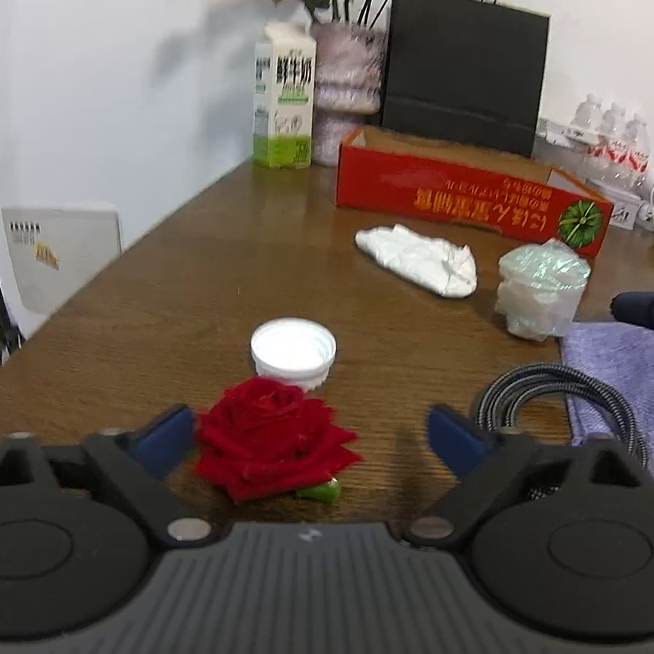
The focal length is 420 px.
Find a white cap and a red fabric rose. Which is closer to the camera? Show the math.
White cap: pixel (293, 351), depth: about 19.7 cm
Red fabric rose: pixel (275, 448), depth: about 13.0 cm
Compare the depths: 13.0 < 19.7
Closer to the camera: red fabric rose
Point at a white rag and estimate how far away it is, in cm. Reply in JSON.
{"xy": [417, 259], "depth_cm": 31.0}
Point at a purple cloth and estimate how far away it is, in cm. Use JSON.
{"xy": [647, 381], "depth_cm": 16.4}
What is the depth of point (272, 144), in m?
0.591
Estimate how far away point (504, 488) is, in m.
0.069
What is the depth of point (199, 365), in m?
0.208
